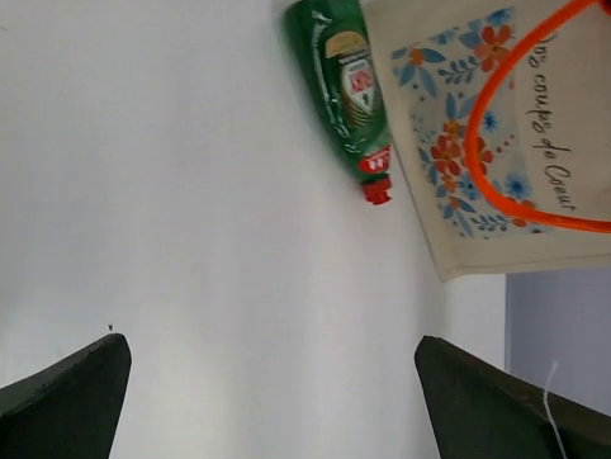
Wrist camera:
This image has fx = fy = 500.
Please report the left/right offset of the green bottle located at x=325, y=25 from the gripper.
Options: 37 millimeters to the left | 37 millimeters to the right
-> 37 millimeters to the right
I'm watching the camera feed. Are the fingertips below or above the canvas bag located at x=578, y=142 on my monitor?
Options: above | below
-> below
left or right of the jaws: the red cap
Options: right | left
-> right
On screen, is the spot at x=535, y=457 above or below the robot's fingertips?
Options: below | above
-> below
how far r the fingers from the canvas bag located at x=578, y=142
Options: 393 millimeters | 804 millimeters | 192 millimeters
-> 393 millimeters
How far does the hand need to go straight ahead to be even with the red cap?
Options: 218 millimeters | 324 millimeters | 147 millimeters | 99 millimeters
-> 324 millimeters
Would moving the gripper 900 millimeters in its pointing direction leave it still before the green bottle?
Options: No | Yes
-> No
